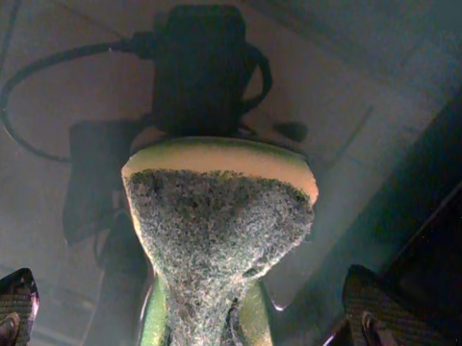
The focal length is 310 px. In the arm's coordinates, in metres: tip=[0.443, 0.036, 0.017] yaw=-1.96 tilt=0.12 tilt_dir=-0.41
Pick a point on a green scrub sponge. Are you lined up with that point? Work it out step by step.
Green scrub sponge: at (216, 221)
Going straight down, the gripper lands at: (189, 284)
Offset right in the picture ≈ 0.008 m
Offset up in the picture ≈ 0.024 m
Picture right, in the arm's axes = (cos(yaw), sin(yaw)) = (cos(-1.96), sin(-1.96)) = (-0.379, -0.925)
Picture up, in the arm's axes = (-sin(yaw), cos(yaw)) = (0.925, -0.379)
Move = offset right * picture right + offset up * picture up = 0.008 * (-0.379, -0.925) + 0.024 * (0.925, -0.379) = (0.019, -0.016) m
New position = tip + move = (0.443, 0.036) + (0.019, -0.016) = (0.462, 0.020) m
Length of the move = sqrt(0.019^2 + (-0.016)^2) = 0.025 m
Lined up (within 0.02 m)? 0.025 >= 0.02, so no
